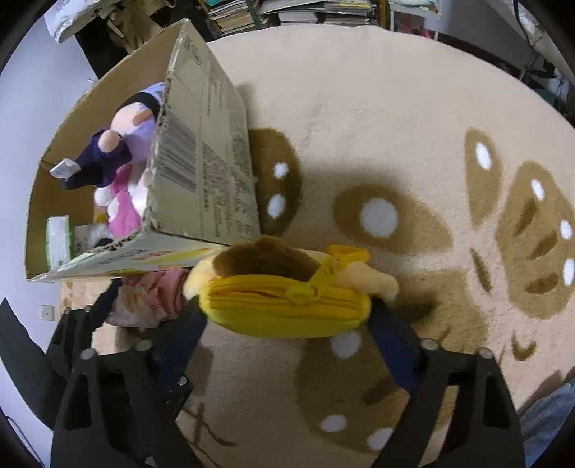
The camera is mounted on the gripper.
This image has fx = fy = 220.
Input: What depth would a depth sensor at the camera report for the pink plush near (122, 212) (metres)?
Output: 0.141 m
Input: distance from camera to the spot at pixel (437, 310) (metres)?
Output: 0.116 m
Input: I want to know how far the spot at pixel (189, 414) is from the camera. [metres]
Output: 0.143 m
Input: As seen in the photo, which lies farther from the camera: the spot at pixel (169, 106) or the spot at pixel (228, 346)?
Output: The spot at pixel (228, 346)
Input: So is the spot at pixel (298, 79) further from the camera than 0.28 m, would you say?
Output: Nope
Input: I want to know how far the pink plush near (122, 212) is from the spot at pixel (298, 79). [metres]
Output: 0.201 m
